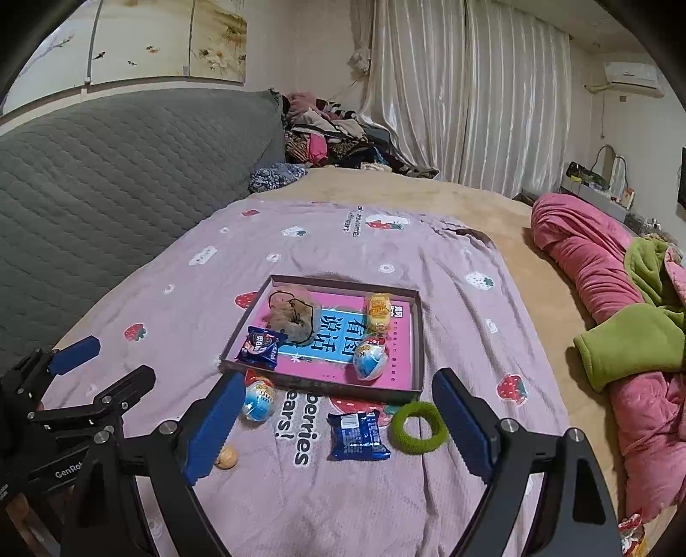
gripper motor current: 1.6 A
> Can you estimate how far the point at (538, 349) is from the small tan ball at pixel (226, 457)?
~21.8 in.
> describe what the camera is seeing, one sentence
Black and blue grippers reach over a bed with a light purple strawberry-print blanket, where a shallow tray and some small items, including wrapped snacks and egg-shaped objects, are laid out.
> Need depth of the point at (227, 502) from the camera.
~8.6 in.
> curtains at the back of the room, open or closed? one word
Closed
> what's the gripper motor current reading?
1.6 A
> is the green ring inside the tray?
No, the green ring is outside the tray, on the blanket.
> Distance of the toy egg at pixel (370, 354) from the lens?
~14.0 in.
